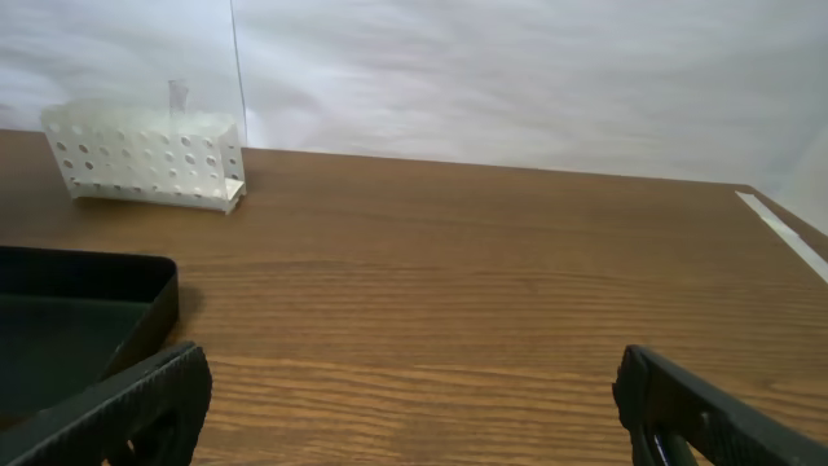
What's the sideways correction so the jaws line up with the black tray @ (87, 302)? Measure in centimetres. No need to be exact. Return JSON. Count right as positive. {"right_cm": -26}
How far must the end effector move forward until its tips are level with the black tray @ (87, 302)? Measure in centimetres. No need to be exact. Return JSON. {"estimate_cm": 19}
